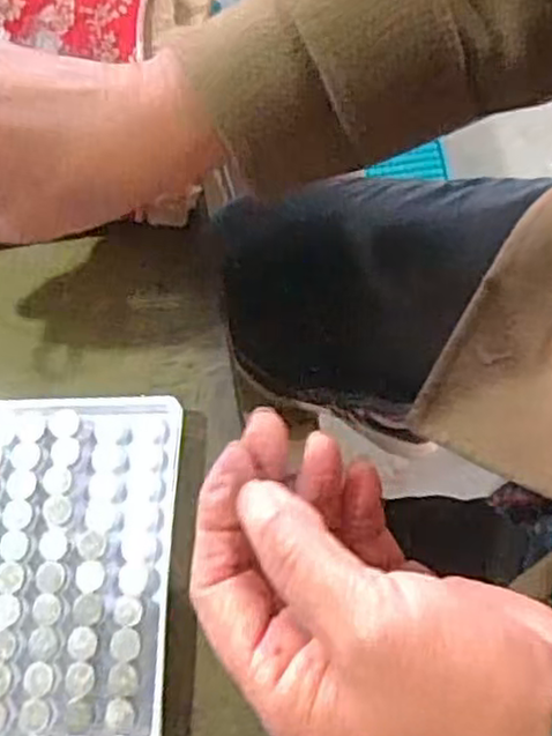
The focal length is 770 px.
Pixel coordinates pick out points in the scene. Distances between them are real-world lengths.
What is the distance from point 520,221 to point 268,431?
25.4 cm

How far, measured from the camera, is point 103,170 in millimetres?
277

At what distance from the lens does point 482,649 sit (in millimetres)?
212

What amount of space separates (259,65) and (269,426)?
0.129 metres

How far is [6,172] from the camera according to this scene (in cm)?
26.8

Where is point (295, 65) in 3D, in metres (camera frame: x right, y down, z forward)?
(0.007, -0.111, 0.269)

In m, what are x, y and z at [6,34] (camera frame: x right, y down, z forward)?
(-0.143, -0.178, 0.396)

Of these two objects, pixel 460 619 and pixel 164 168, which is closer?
pixel 460 619

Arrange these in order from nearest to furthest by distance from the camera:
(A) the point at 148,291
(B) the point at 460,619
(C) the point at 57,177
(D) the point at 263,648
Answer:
1. (B) the point at 460,619
2. (D) the point at 263,648
3. (C) the point at 57,177
4. (A) the point at 148,291

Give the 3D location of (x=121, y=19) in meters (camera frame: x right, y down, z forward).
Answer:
(-0.081, -0.184, 0.389)

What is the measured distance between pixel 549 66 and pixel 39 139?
201 mm

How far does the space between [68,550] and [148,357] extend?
85 millimetres

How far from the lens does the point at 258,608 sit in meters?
0.251

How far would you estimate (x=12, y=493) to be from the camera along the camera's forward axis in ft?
1.091

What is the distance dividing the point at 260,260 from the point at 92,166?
0.200m

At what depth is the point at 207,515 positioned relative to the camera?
0.257 meters

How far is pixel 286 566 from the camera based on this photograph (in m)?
0.232

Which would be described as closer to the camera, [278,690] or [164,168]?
[278,690]

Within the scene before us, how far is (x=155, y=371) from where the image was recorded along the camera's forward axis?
355mm

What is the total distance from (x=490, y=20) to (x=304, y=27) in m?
0.073

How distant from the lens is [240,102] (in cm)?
27.5

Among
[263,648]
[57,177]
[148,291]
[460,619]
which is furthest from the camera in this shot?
[148,291]

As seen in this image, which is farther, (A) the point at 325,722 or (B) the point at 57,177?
(B) the point at 57,177
